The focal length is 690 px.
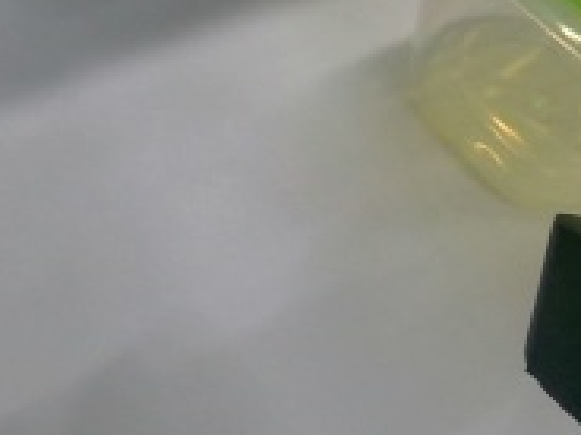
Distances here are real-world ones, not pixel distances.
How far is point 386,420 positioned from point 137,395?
5.0 centimetres

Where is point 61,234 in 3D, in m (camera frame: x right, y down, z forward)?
(-0.049, 0.004, 0.141)

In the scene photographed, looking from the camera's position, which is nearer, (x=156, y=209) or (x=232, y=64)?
(x=156, y=209)

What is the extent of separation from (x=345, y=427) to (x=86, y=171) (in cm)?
7.9

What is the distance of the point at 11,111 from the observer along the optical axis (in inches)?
6.13

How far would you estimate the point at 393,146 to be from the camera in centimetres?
17.9

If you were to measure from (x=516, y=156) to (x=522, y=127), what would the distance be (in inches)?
0.43

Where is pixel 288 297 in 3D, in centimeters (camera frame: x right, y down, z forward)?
(-0.1, 1.7, 14.7)

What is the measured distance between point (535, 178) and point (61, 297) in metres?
0.122

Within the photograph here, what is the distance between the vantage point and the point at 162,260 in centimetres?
14.5

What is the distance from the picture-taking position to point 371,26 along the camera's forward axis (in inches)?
7.96

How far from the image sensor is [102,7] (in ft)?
0.595

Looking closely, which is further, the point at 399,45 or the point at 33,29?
the point at 399,45

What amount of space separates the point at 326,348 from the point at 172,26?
3.80 inches

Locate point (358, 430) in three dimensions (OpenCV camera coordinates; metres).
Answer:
(0.013, 0.042, 0.135)

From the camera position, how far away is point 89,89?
165 millimetres

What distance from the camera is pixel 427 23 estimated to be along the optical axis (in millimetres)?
209

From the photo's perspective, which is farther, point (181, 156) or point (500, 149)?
point (500, 149)

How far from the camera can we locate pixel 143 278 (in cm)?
14.1

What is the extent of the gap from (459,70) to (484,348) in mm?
84

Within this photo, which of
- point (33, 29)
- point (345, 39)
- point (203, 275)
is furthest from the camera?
point (345, 39)

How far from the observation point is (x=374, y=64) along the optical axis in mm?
194

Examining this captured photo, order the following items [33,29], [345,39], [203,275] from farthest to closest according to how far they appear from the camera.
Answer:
[345,39], [33,29], [203,275]
